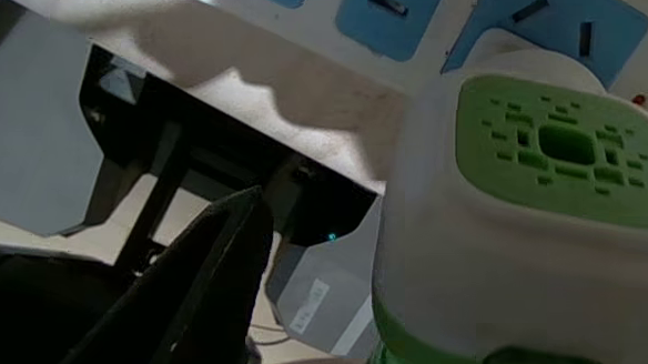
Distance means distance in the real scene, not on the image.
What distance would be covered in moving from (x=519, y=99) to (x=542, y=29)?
3.8 centimetres

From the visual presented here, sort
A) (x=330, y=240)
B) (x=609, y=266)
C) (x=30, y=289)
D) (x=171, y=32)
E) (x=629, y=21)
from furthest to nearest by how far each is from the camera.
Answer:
(x=330, y=240) > (x=30, y=289) > (x=171, y=32) > (x=629, y=21) > (x=609, y=266)

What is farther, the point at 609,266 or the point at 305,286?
the point at 305,286

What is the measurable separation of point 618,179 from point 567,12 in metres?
0.054

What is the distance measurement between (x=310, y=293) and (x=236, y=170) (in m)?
0.213

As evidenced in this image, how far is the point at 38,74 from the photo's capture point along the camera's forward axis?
847 mm

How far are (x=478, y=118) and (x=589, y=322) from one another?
1.43 inches

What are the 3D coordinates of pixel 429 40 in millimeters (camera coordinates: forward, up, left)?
(153, 30, -23)

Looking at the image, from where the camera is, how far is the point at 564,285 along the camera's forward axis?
89 mm

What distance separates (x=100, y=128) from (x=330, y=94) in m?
0.730

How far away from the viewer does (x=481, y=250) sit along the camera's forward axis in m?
0.092

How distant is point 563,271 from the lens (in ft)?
0.293

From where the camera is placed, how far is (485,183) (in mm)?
98

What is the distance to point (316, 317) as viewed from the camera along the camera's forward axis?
0.989 metres

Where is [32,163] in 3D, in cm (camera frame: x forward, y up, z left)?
(92.8, 1.6, 33.1)

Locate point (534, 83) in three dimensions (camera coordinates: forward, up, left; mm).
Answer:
(119, 17, -35)

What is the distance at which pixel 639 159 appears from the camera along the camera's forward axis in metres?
0.104

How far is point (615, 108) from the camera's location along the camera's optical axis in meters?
0.114

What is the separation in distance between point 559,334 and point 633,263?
0.014m

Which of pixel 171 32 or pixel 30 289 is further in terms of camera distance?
pixel 30 289

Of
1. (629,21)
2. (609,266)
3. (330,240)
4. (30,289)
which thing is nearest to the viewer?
(609,266)

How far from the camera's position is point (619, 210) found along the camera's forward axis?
0.310 ft

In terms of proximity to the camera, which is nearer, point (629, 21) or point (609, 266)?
point (609, 266)
